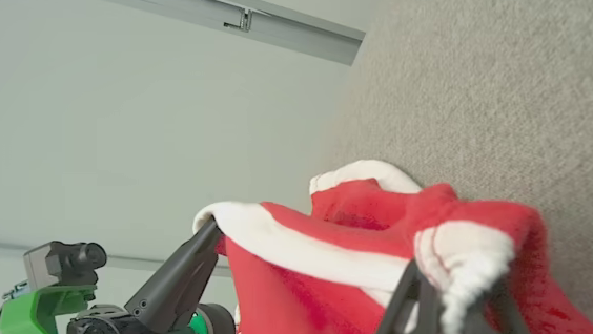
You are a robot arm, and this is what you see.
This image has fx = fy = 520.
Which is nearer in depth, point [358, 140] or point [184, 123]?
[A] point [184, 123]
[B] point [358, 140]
B
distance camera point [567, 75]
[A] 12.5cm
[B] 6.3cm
A
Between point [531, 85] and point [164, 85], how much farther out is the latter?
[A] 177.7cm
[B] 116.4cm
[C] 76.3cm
C
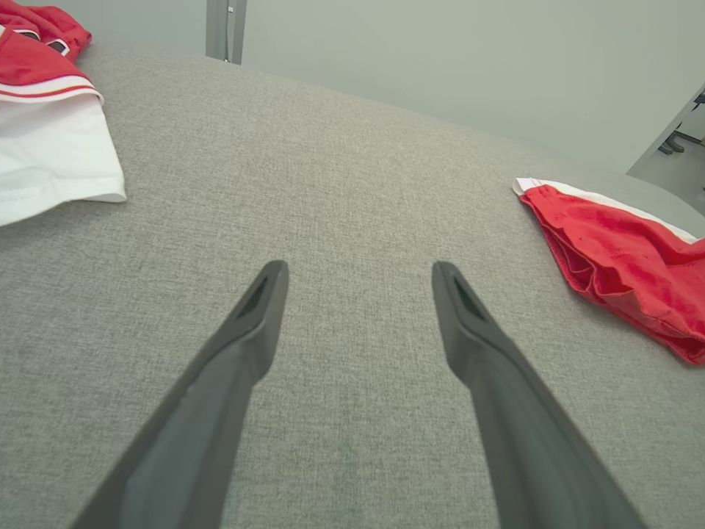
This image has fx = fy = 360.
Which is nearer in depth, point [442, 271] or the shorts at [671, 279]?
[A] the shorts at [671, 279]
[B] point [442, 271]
B
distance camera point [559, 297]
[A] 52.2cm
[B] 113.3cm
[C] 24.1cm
C
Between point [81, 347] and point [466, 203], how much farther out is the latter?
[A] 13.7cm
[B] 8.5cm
A
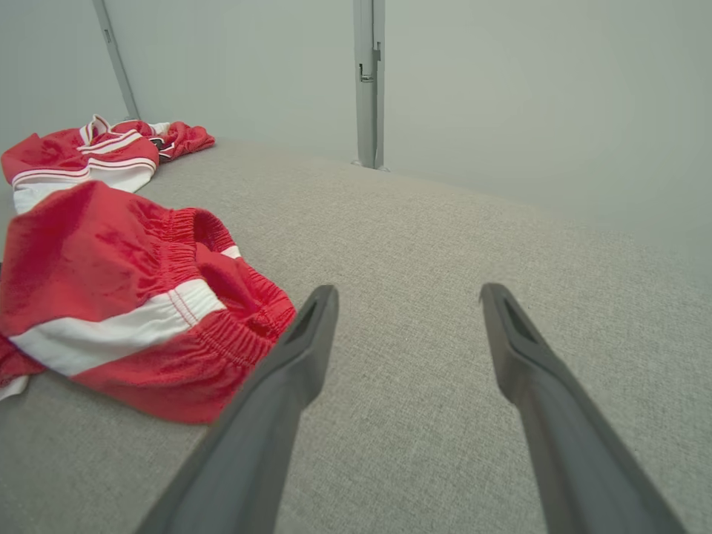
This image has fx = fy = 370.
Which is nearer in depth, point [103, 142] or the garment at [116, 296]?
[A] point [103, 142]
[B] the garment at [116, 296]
B
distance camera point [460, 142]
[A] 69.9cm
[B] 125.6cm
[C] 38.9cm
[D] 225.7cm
A
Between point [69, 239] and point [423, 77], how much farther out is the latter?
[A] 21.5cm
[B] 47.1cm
B
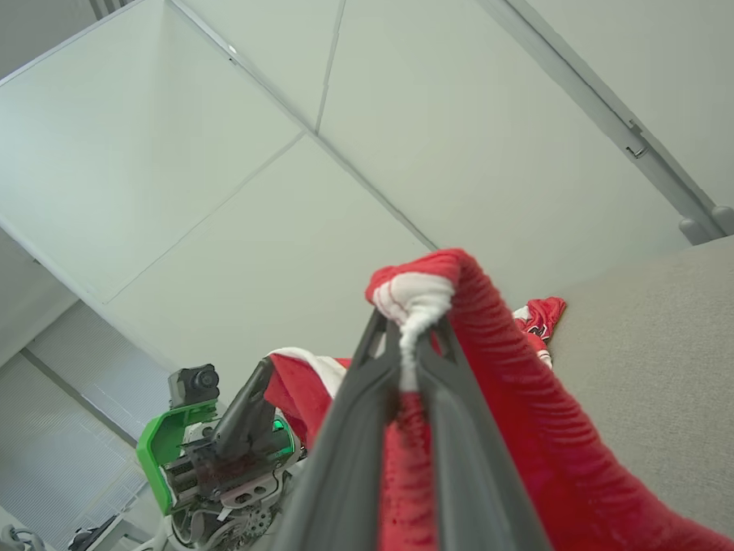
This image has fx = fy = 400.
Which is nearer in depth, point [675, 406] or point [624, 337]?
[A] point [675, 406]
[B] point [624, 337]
A
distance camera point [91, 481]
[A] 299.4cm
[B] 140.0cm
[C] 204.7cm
A
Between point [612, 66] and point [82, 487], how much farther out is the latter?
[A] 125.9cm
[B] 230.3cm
B
